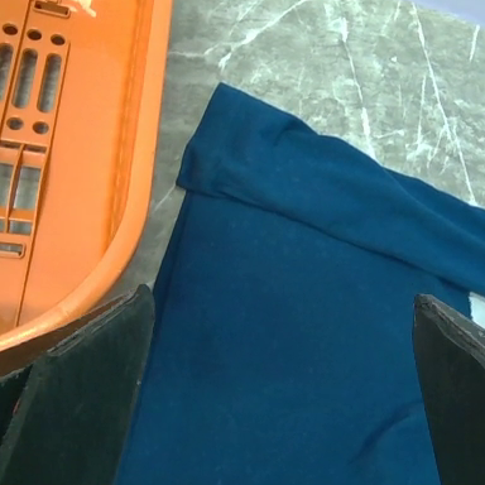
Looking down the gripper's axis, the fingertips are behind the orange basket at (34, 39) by 269 mm.
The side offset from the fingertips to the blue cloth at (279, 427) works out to 10 mm to the left.
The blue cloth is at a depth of 343 mm.
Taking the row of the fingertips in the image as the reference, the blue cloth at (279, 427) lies below it.
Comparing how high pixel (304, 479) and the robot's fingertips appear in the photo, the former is lower.
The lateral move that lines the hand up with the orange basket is 198 mm to the left.
